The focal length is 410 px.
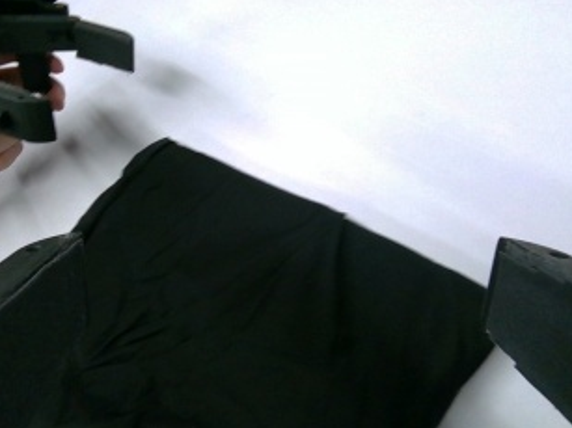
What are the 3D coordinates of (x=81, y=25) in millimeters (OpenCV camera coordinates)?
(-133, -123, 249)

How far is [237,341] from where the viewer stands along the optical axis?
0.179m

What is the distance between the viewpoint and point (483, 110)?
212 mm

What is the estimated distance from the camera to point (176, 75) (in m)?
0.314

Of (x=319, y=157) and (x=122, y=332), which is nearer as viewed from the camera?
(x=122, y=332)

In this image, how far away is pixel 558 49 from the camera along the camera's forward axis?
0.718ft

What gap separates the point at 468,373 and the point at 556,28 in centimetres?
18.7

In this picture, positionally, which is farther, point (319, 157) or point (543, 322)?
point (319, 157)

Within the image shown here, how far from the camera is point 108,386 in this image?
18.6 cm

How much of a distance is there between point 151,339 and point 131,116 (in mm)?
184

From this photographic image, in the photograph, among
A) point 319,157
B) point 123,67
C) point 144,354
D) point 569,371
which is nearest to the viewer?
point 569,371

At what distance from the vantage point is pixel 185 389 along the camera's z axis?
0.175m

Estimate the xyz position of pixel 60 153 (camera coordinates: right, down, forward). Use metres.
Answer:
(-0.180, -0.048, 0.305)

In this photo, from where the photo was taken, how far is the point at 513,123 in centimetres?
20.3

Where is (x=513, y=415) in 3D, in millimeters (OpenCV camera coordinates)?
(75, 67, 142)

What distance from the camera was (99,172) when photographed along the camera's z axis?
0.905ft

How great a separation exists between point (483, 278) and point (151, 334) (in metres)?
0.150

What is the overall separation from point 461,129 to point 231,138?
13.0 cm

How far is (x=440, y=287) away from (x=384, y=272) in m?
0.022

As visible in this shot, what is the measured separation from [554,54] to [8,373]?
0.260m

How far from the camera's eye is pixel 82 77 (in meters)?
0.363

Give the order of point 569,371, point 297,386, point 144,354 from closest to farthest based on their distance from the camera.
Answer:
1. point 569,371
2. point 297,386
3. point 144,354
